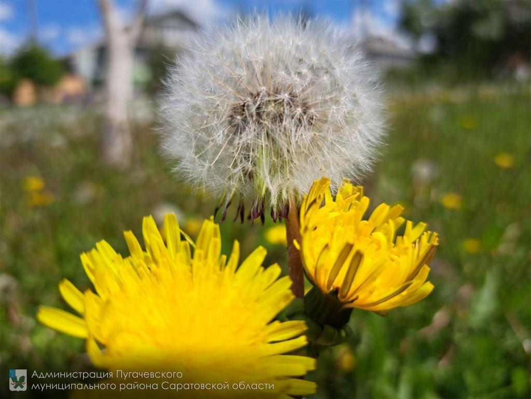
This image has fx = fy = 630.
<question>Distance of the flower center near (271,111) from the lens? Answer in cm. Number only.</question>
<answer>13.8</answer>
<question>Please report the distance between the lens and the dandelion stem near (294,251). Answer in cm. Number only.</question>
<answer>12.6</answer>
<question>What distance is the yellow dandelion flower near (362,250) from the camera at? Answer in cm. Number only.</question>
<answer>12.6</answer>
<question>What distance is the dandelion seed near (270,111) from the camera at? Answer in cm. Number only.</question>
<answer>13.8</answer>
